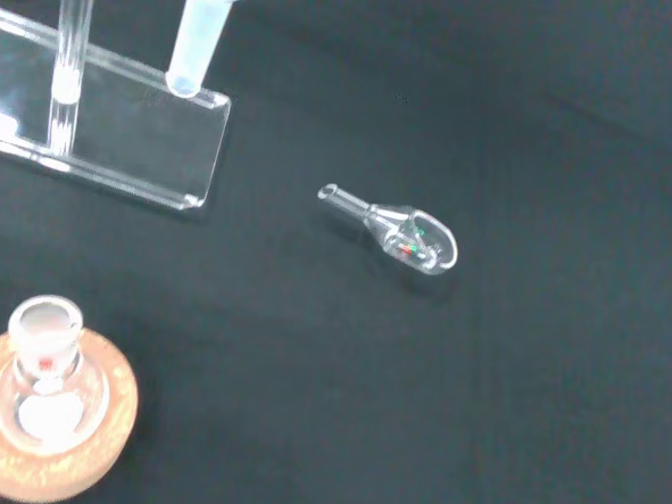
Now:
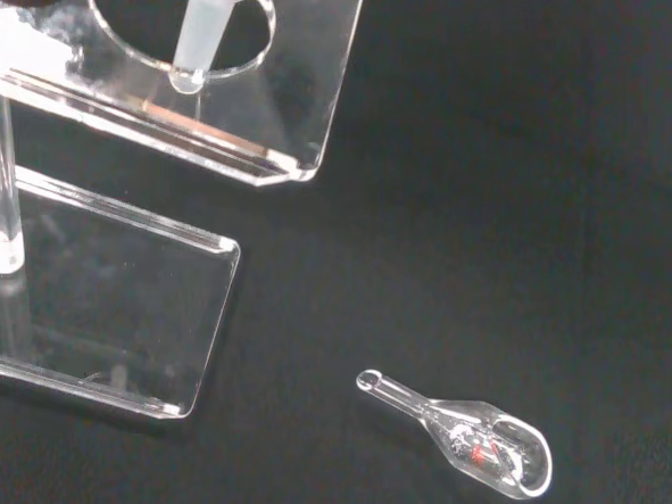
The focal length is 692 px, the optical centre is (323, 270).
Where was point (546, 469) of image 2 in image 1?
[453, 252]
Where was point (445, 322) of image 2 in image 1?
[380, 165]
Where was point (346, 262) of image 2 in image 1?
[306, 120]
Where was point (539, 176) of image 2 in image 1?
[448, 74]
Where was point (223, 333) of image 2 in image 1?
[221, 159]
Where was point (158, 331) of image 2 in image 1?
[174, 153]
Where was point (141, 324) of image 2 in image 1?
[162, 147]
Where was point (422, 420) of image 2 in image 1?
[365, 220]
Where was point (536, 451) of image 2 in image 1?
[446, 243]
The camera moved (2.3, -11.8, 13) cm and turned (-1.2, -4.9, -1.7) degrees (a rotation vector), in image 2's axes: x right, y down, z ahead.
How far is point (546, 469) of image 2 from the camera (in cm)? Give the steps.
Match in image 1: (453, 252)
Lens distortion: small
With the camera's turn undone = (453, 252) rotated by (1.2, 4.9, 1.7) degrees = (516, 242)
Shift in y = 242 - 469 = -227 px
Pixels from centre = 242 - 270 = -28 px
Depth = (focal length · move down - pixels from centre · move ahead) / shift = (692 · (-11.8) - (-28) · 13) / (-227) = (-8165.6 - (-364)) / (-227) = -7801.6 / (-227) = 34.4 cm
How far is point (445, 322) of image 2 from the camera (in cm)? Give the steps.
Match in image 1: (380, 165)
Lens distortion: small
With the camera's turn undone = (380, 165) rotated by (1.2, 4.9, 1.7) degrees = (444, 152)
Shift in y = 152 - 322 = -170 px
Pixels from centre = 152 - 270 = -118 px
Depth = (focal length · move down - pixels from centre · move ahead) / shift = (692 · (-11.8) - (-118) · 13) / (-170) = (-8165.6 - (-1534)) / (-170) = -6631.6 / (-170) = 39.0 cm
